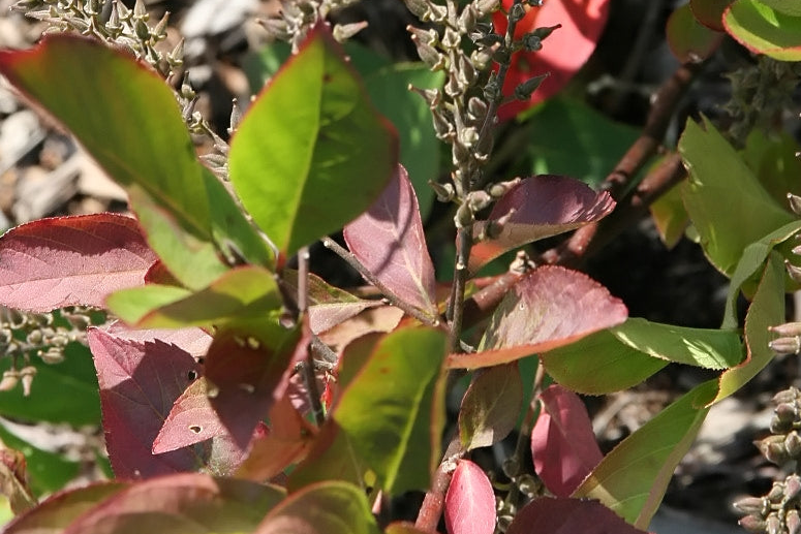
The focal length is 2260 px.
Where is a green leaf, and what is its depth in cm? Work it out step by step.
Location: (684, 416)
Endpoints: (610, 506), (784, 271)
Size in pixels = sqrt((784 - 610)^2 + (506 - 271)^2) = 292 px
Real size ≈ 5.9 cm
Distance from the camera = focal length * real size / size in pixels = 2260 * 5.9 / 292 = 45.7 cm
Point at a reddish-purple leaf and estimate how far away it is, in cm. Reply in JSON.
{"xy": [119, 531], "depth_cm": 38.0}
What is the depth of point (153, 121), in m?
0.382
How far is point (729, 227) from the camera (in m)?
0.482
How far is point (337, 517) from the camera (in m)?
0.390
